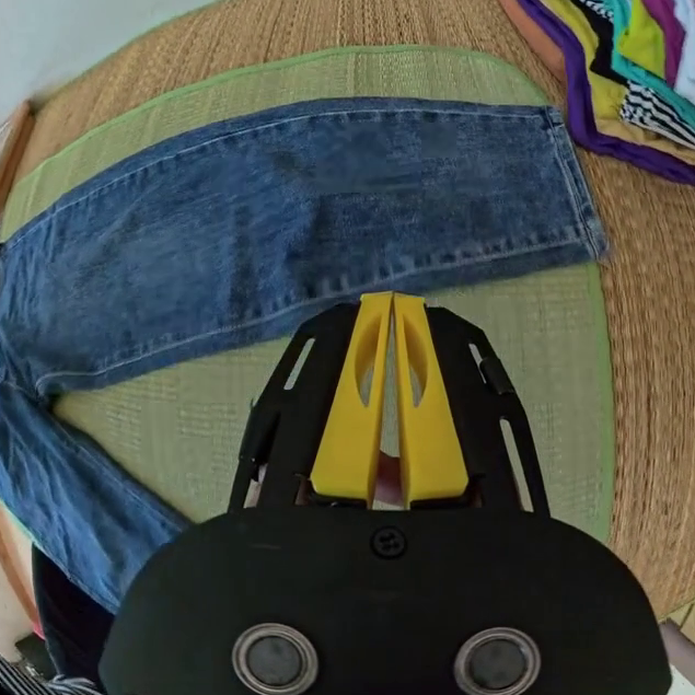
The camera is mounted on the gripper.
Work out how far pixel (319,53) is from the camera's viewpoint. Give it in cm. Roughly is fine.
Estimated at 29cm.
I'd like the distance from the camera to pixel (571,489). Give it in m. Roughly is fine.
Depth: 0.22m.
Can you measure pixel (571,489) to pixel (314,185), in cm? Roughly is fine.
My estimate is 38cm.
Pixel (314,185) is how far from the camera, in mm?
267mm or so.
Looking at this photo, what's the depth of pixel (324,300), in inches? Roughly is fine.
Depth: 10in.
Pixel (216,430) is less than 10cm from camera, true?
No.
